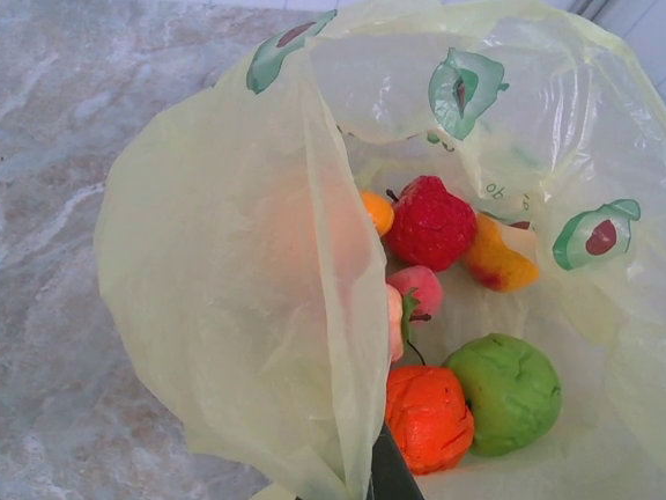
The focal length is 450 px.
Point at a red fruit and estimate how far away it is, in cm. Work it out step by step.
Position in the image: (431, 232)
Endpoints: (398, 199), (460, 256)
Size in pixels = sqrt((460 - 398)^2 + (256 - 199)^2) = 84 px
True size: about 5.8 cm
Depth = focal length * true size / size in pixels = 450 * 5.8 / 84 = 31.1 cm
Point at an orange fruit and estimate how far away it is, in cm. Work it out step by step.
Position in the image: (380, 211)
Endpoints: (372, 192), (389, 229)
Size in pixels = sqrt((389 - 372)^2 + (229 - 192)^2) = 41 px
True size: about 2.5 cm
Depth = focal length * true size / size in pixels = 450 * 2.5 / 41 = 27.4 cm
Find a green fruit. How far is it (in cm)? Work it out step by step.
Position in the image: (509, 381)
Endpoints: (489, 336), (525, 445)
Size in pixels = sqrt((525 - 489)^2 + (445 - 336)^2) = 115 px
True size: about 6.3 cm
Depth = focal length * true size / size in pixels = 450 * 6.3 / 115 = 24.7 cm
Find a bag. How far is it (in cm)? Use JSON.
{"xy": [486, 68], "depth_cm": 19.4}
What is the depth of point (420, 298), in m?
0.286
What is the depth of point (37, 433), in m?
0.223
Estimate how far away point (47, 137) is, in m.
0.300
